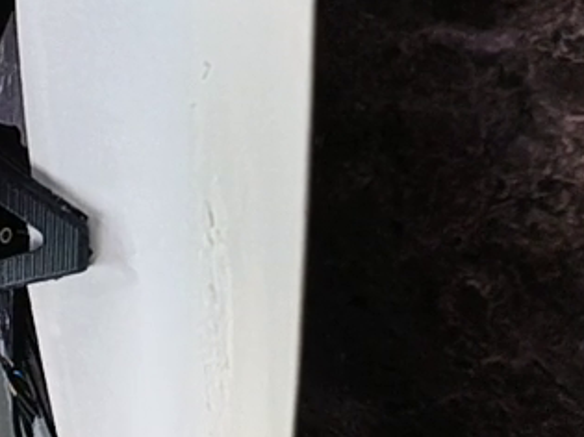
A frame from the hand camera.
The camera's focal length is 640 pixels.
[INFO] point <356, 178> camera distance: 11.1 centimeters
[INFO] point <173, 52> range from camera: 14.7 centimeters
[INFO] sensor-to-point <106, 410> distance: 19.7 centimeters
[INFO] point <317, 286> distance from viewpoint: 12.4 centimeters
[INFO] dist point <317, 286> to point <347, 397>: 2.2 centimeters
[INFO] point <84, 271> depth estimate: 18.4 centimeters
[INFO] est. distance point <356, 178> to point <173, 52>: 6.2 centimeters
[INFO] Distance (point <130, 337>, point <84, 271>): 2.4 centimeters
